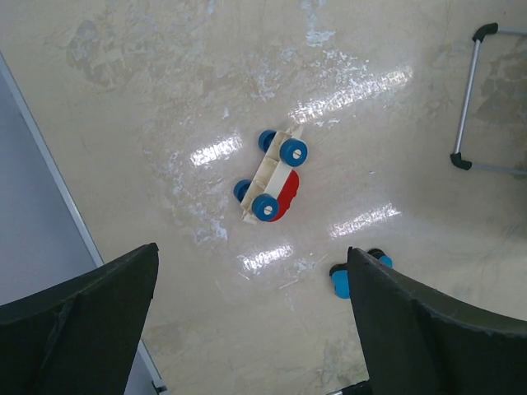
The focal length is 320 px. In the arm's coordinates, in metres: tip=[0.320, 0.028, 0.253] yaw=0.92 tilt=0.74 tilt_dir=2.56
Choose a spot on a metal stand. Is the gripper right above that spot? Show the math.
Metal stand: at (487, 29)
Going straight down, the gripper lands at: (270, 206)
Error right in the picture: about 0.235 m
Error up in the picture: about 0.193 m
Picture right, in the arm's axes = (cos(yaw), sin(yaw)) = (cos(0.92), sin(0.92)) = (0.606, 0.796)
Picture up, in the arm's axes = (-sin(yaw), cos(yaw)) = (-0.796, 0.606)
Move = error right * picture right + error up * picture up = 0.235 * (0.606, 0.796) + 0.193 * (-0.796, 0.606) = (-0.011, 0.304) m
New position = tip + move = (0.320, 0.028) + (-0.011, 0.304) = (0.309, 0.332) m
Length of the move = sqrt((-0.011)^2 + 0.304^2) = 0.304 m
Lined up (within 0.02 m)? 0.304 >= 0.02, so no
